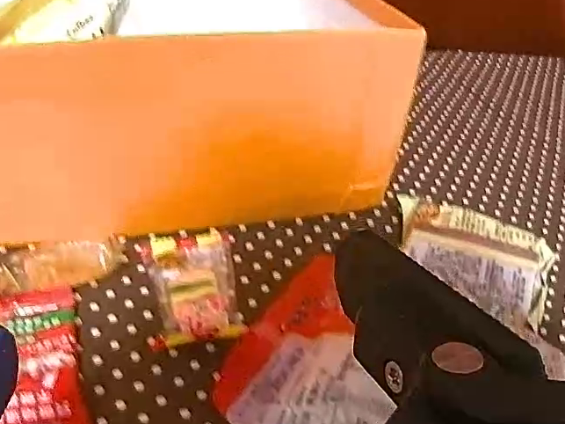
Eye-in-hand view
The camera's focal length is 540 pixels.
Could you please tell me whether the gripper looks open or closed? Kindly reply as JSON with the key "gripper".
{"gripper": "open"}
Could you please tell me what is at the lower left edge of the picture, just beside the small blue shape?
A red packet with white lettering
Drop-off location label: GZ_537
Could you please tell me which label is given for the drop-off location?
The drop-off location label is GZ_537.
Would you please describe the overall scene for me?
Several small wrapped packets lie on a dark surface covered in white dots. An orange box with a pale interior stands behind them, with something visible inside it. Part of a dark gripper reaches in from the lower right.
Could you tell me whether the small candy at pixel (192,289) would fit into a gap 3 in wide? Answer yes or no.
yes
